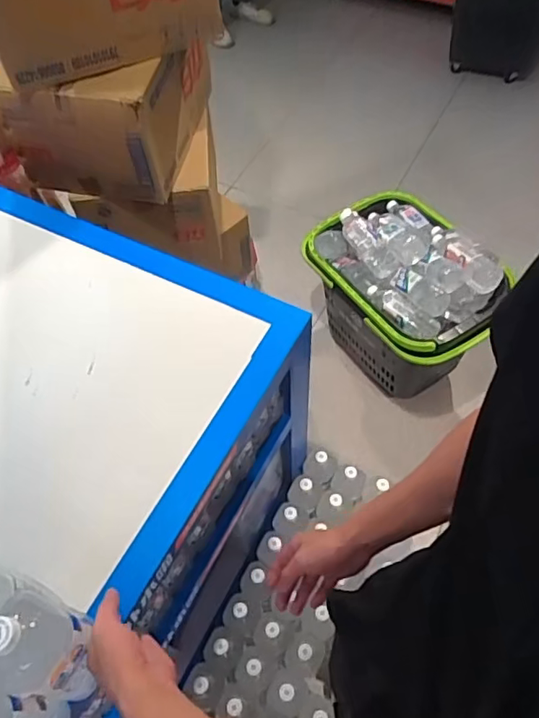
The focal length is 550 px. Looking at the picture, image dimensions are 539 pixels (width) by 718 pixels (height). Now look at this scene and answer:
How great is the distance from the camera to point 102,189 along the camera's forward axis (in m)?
1.158

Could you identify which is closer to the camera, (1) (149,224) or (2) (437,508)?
(2) (437,508)

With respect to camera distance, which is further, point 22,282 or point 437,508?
point 22,282

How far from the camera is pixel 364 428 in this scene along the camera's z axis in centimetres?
158.6

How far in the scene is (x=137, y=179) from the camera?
3.660 feet

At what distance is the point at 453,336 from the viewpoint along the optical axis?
1266 millimetres

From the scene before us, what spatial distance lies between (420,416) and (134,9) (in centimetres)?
122.9

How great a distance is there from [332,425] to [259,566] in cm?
47.4

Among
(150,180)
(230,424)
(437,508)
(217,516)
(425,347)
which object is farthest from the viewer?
(425,347)

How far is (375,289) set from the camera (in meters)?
1.367

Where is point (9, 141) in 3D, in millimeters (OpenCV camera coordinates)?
(-526, -439, 1122)

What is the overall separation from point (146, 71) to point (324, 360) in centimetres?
92.9

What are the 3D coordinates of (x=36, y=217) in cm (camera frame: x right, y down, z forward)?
(-43.0, -26.1, 102.3)

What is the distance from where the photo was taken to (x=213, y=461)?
31.69 inches

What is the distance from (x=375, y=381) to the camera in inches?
64.58

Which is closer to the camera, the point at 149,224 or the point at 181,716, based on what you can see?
the point at 181,716

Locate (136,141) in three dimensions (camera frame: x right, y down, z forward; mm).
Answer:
(-244, -399, 1017)

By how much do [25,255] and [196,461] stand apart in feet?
1.714

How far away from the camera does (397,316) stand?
1307 mm

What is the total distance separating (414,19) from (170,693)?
8.879ft

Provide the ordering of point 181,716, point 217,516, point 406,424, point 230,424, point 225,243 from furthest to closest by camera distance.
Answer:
1. point 406,424
2. point 225,243
3. point 217,516
4. point 230,424
5. point 181,716

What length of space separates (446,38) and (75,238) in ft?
6.717

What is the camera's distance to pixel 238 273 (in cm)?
159.4
